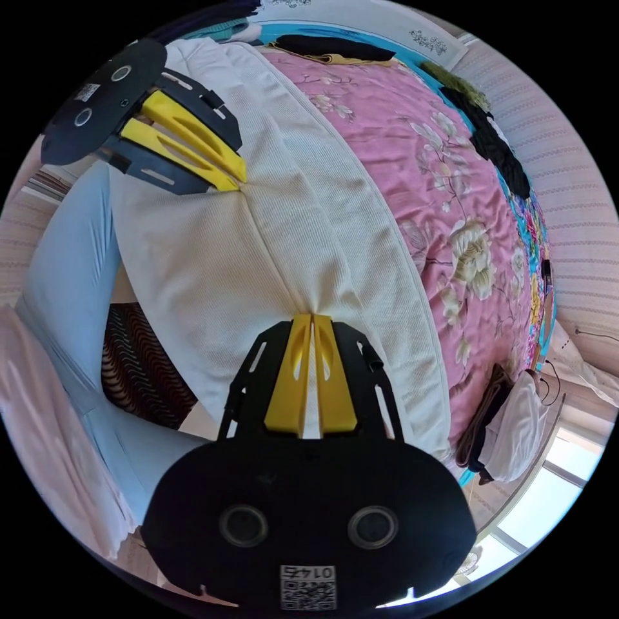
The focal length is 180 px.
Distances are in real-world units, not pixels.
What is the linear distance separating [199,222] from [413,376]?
42.1cm

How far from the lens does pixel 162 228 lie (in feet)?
0.632

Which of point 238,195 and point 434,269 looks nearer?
point 238,195

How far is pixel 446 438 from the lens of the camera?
317mm

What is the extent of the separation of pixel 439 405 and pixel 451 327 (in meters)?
0.172

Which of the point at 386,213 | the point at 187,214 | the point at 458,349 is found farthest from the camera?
the point at 458,349

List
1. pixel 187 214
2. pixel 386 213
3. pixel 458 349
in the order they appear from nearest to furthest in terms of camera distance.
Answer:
1. pixel 187 214
2. pixel 386 213
3. pixel 458 349

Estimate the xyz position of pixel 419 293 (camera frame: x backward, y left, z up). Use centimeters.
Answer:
(-27.1, -18.3, 3.8)

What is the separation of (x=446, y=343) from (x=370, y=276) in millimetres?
241

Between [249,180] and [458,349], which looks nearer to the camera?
[249,180]

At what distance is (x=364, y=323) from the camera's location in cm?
26.3

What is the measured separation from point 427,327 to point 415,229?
0.599 feet

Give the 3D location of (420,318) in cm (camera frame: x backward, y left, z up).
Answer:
(-27.4, -18.7, -0.4)

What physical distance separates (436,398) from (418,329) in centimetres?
16.8

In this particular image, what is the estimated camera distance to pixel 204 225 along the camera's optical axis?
0.203 m

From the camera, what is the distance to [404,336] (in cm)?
27.2

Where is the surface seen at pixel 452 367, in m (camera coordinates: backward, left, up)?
(-0.334, -0.330, -0.120)

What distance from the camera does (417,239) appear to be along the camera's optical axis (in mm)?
287

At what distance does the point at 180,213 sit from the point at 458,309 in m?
0.553

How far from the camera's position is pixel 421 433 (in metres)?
0.310

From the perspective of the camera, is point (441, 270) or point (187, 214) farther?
point (441, 270)

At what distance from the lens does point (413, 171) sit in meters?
0.283

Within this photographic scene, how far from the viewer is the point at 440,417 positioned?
0.308 m
